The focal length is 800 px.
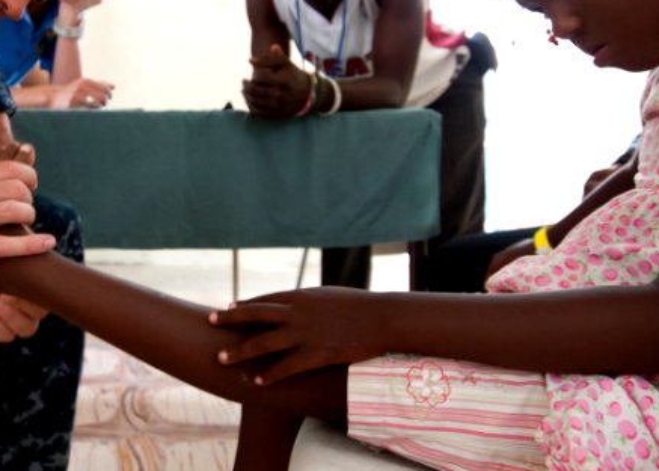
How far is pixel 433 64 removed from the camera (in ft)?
8.01

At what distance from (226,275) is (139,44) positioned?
2007mm

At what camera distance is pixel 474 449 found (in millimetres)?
767

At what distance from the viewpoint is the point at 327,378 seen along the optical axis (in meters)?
0.81

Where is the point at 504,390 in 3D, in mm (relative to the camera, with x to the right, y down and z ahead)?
(150, 135, 771)

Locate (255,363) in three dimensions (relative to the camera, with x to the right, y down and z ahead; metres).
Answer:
(-0.08, 0.13, 0.82)

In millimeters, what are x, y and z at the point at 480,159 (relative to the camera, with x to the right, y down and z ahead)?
(439, -234, 2514)

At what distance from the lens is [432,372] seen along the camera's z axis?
0.78 meters

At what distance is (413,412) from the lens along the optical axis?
765 mm

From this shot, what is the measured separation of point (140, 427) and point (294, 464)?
1.66 metres

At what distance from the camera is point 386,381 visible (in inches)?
30.4

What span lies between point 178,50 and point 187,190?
4634 millimetres

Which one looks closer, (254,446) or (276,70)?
(254,446)

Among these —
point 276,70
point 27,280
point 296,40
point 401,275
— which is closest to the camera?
point 27,280

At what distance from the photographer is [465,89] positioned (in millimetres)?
2547

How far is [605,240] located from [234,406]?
189 cm

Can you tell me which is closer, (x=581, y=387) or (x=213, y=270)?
(x=581, y=387)

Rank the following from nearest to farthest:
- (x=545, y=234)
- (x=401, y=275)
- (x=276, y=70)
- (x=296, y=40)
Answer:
(x=545, y=234)
(x=276, y=70)
(x=296, y=40)
(x=401, y=275)

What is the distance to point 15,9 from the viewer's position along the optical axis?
3.94 feet

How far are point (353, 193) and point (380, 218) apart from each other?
0.09 m

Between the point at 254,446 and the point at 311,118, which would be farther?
the point at 311,118

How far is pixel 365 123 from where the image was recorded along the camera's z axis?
1955 mm

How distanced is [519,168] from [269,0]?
4.24 metres
